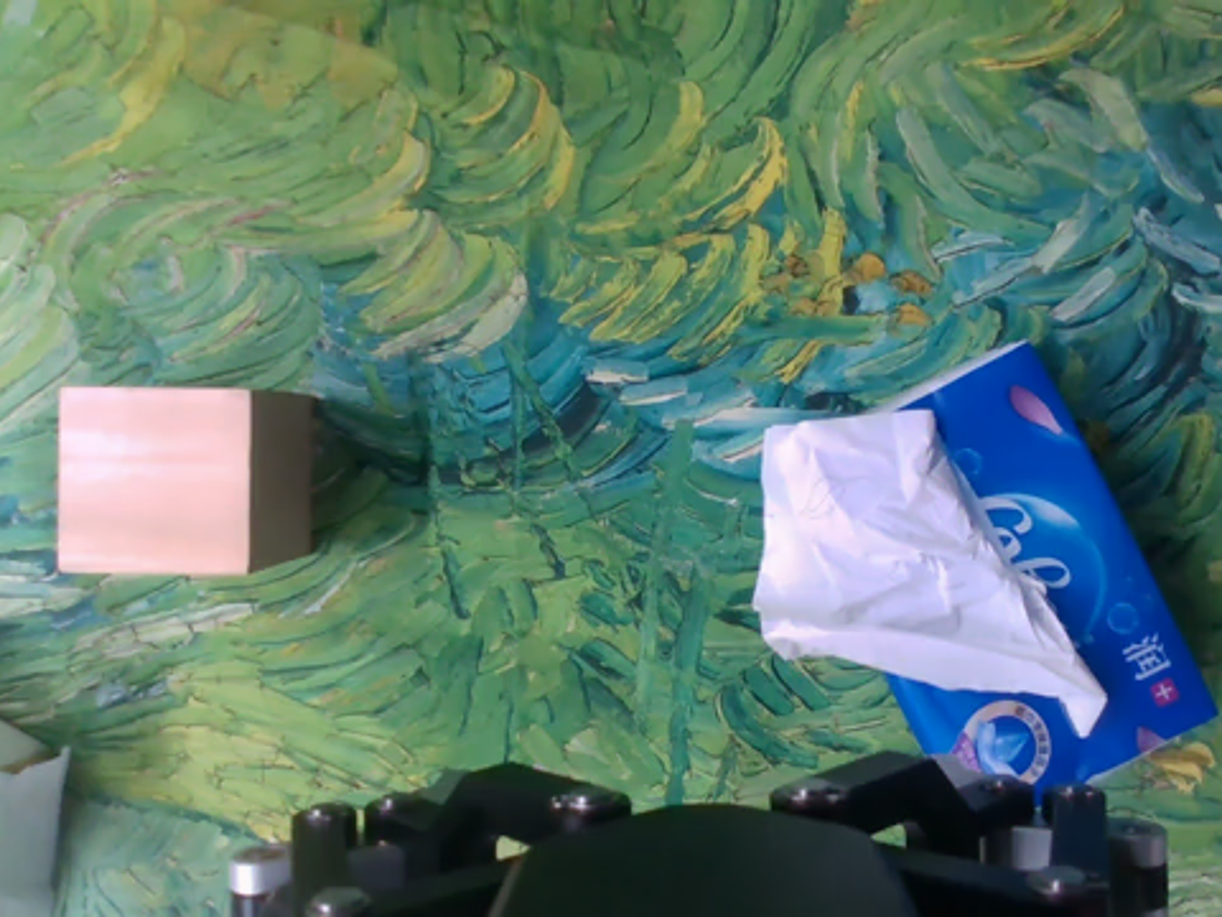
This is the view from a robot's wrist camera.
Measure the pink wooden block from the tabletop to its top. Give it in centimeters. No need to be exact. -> I'd say 6 centimetres.
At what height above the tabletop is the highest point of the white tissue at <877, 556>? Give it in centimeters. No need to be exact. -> Its top is 6 centimetres up.
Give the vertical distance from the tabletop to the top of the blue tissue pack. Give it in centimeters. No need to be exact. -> Its top is 5 centimetres up.
